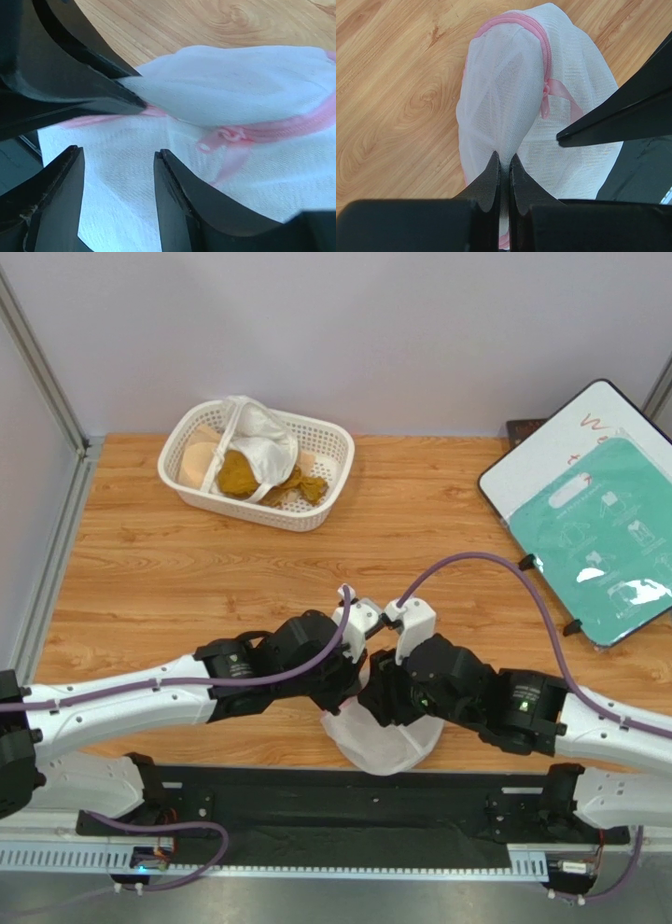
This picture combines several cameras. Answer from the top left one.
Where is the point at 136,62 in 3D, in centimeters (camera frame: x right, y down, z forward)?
(-2.6, -5.2, 29.1)

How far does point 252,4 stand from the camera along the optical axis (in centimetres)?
27.1

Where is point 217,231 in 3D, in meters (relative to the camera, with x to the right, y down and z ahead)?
(0.009, 0.019, 0.066)

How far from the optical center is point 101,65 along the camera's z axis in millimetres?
132

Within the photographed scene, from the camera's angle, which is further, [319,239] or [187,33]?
[187,33]

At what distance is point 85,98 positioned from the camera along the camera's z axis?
118 mm

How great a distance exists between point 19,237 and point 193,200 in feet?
0.14

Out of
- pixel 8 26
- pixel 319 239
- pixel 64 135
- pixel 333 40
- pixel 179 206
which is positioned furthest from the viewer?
pixel 333 40

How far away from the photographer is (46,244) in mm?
83

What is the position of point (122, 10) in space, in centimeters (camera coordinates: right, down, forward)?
(-3.8, -9.6, 29.3)

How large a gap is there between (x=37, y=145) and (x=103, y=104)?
192 mm

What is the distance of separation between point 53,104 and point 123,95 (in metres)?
0.03

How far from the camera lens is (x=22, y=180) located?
31.4cm

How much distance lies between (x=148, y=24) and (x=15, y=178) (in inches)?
7.20

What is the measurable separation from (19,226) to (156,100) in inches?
3.88

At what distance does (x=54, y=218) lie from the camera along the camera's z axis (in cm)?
9.2

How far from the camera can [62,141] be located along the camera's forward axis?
0.660 feet

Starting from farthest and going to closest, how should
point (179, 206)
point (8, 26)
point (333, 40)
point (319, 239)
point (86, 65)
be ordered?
point (333, 40) → point (86, 65) → point (179, 206) → point (8, 26) → point (319, 239)

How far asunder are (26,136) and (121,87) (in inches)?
8.09

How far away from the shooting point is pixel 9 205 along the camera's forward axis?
84 mm

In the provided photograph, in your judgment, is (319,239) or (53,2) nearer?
(319,239)

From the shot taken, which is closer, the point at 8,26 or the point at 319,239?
the point at 319,239

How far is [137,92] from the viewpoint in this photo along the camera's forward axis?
0.510ft
